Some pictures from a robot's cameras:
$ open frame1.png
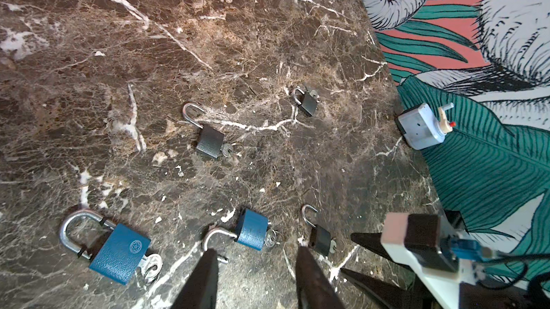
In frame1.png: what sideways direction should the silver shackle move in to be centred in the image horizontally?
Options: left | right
right

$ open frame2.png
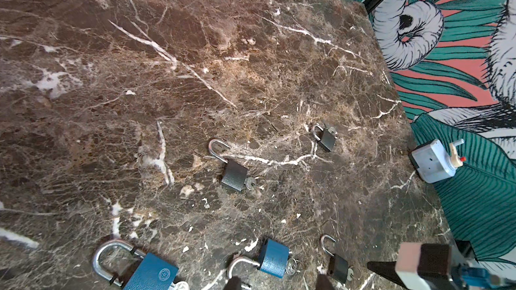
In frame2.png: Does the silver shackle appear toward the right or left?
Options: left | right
left

